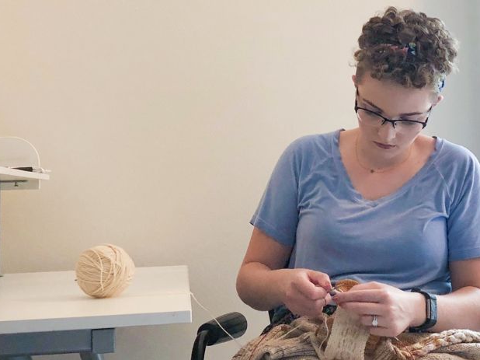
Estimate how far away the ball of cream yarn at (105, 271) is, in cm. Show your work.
Opposite edges: (74, 271), (135, 271)
Actual size ≈ 11.6 cm
Size in the image = 135 - 74 = 61 px
Focal length ≈ 670 px
Distance = focal length · actual size / size in the image = 670 · 11.6 / 61 = 127.4 cm
